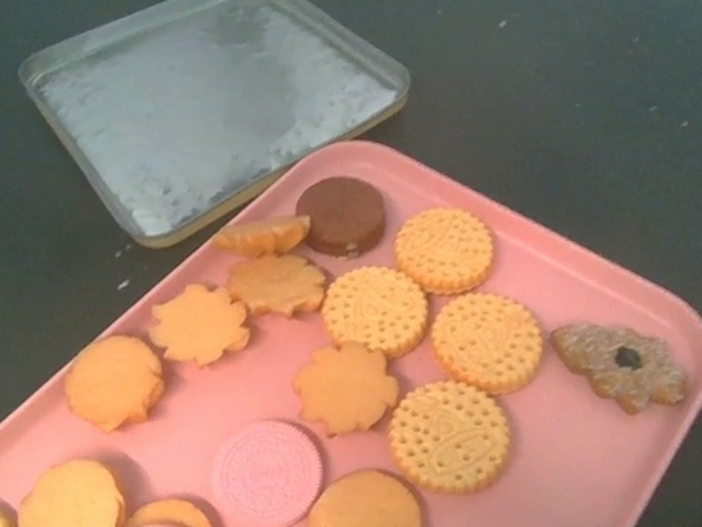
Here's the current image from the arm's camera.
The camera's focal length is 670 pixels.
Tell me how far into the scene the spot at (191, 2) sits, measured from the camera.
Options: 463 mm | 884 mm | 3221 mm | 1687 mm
463 mm
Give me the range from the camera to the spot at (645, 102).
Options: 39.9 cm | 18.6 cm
39.9 cm
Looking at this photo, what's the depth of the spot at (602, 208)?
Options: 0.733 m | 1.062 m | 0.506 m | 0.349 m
0.349 m
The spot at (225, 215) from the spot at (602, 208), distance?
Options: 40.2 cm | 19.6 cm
19.6 cm
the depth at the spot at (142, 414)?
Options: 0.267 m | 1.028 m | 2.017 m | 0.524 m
0.267 m
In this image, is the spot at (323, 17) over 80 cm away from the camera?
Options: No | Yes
No
